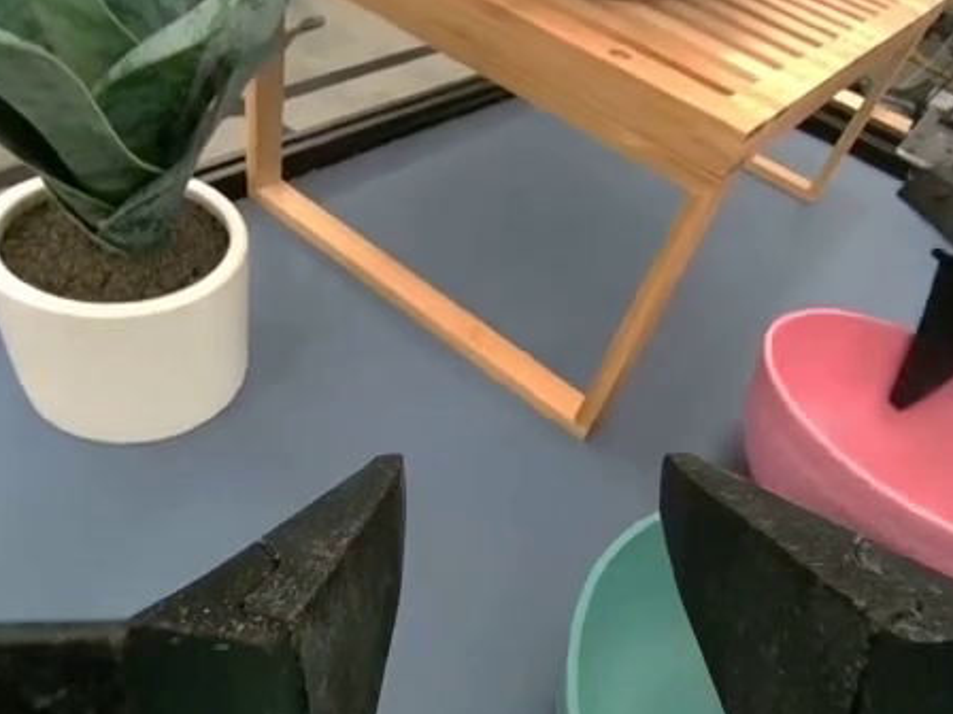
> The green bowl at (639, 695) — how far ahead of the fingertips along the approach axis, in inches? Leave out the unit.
4.0
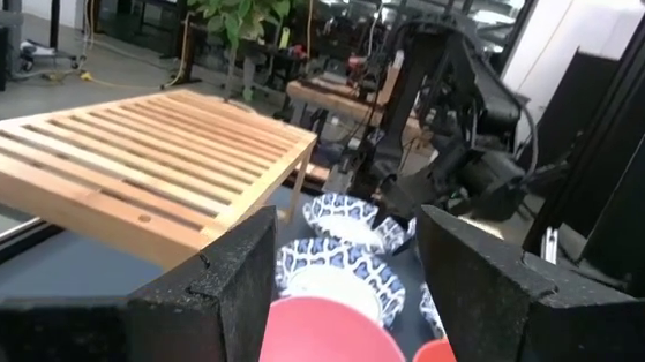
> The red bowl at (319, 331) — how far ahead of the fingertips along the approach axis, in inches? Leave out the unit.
8.3
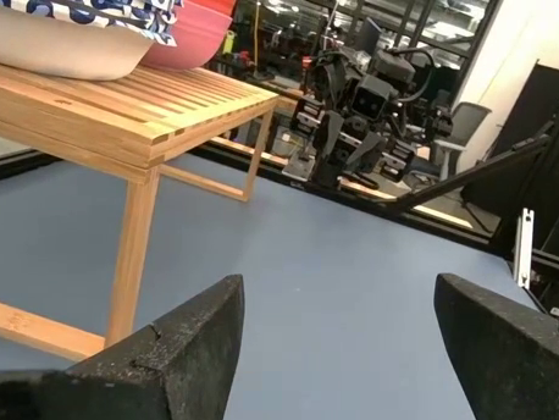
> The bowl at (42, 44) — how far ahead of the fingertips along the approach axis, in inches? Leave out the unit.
5.9
